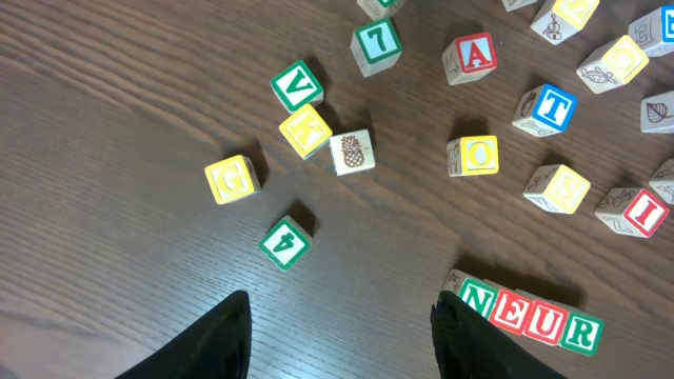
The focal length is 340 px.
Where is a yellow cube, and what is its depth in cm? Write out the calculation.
Position in the image: (308, 133)
Edges: (292, 114), (319, 148)
Size in pixels = √((319 - 292)² + (148 - 114)²) = 43 px
Physical size ≈ 3.3 cm
Distance from the camera = focal length · physical size / size in pixels = 340 · 3.3 / 43 = 26.1 cm
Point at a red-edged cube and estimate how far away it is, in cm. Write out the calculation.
Position in the image: (469, 57)
Edges: (465, 37), (474, 80)
Size in pixels = √((474 - 465)² + (80 - 37)²) = 44 px
Physical size ≈ 3.5 cm
Distance from the camera = focal length · physical size / size in pixels = 340 · 3.5 / 44 = 27.0 cm
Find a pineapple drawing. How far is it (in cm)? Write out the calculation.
Position in the image: (352, 148)
Edges: (349, 136), (355, 166)
Size in pixels = √((355 - 349)² + (166 - 136)²) = 31 px
Physical size ≈ 2.3 cm
Distance from the camera = focal length · physical size / size in pixels = 340 · 2.3 / 31 = 25.2 cm
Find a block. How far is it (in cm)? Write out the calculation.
Position in the image: (609, 68)
Edges: (598, 49), (627, 82)
Size in pixels = √((627 - 598)² + (82 - 49)²) = 44 px
Physical size ≈ 3.5 cm
Distance from the camera = focal length · physical size / size in pixels = 340 · 3.5 / 44 = 27.0 cm
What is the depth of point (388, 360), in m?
0.294
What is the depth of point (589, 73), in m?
0.290
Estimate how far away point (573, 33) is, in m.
0.276
